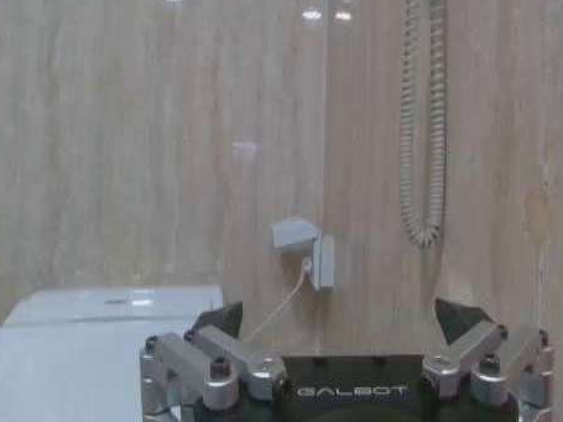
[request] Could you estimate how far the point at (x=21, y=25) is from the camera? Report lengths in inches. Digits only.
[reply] 40.5
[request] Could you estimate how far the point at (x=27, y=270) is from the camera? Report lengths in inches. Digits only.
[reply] 40.1
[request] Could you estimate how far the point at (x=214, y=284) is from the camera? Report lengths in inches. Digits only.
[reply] 41.7
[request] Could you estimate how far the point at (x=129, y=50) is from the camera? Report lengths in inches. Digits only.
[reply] 41.3
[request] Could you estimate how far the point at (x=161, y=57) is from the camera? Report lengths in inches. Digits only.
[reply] 41.6
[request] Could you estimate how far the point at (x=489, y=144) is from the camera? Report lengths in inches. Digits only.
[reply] 14.6
